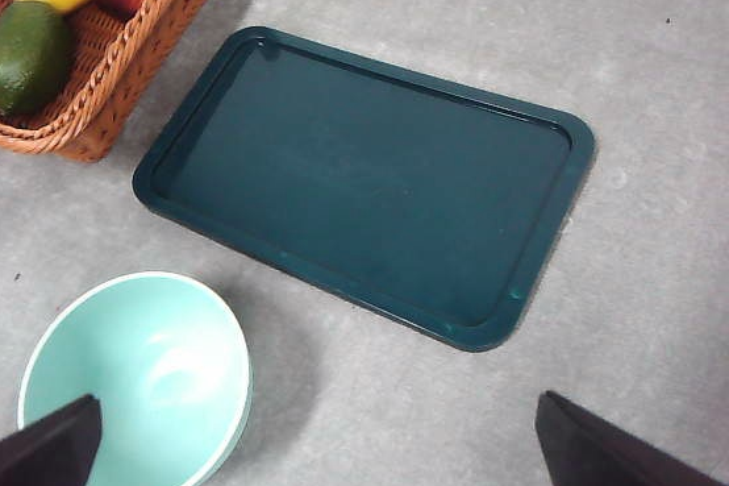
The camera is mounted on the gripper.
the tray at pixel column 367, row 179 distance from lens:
38 cm
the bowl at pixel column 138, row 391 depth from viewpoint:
34 cm
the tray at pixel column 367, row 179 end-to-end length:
27 cm
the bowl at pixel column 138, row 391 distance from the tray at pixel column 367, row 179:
19 cm
